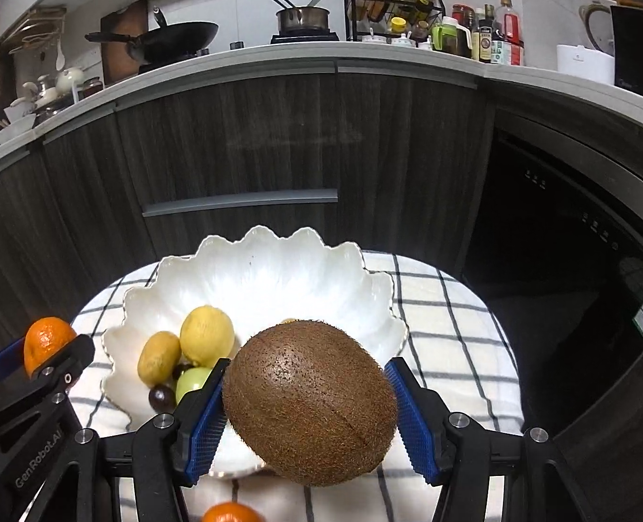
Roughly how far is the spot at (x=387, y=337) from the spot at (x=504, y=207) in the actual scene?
0.574 m.

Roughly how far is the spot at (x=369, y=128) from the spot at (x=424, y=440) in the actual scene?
0.708 m.

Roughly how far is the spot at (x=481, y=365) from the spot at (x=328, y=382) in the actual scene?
0.264 m.

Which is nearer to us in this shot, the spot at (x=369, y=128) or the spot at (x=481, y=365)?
The spot at (x=481, y=365).

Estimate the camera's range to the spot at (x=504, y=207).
0.610 m.

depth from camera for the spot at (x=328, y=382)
0.078 m.

